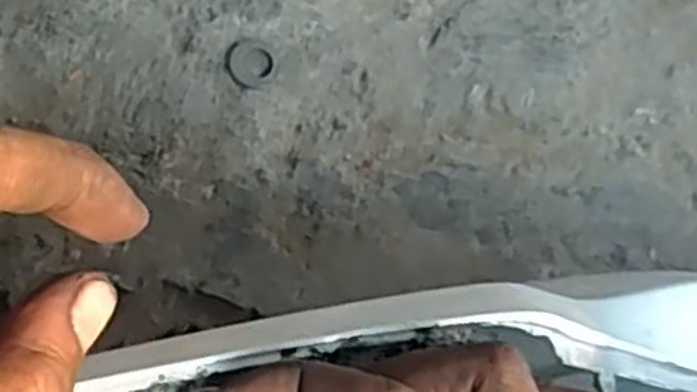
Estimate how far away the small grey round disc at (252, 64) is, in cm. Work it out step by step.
Opposite edges: (222, 63), (276, 63)
True span ≈ 4.5 cm
Apparent span = 276 - 222 = 54 px
Focal length ≈ 930 px
Distance from the camera = focal length · true span / apparent span = 930 · 4.5 / 54 = 77.5 cm
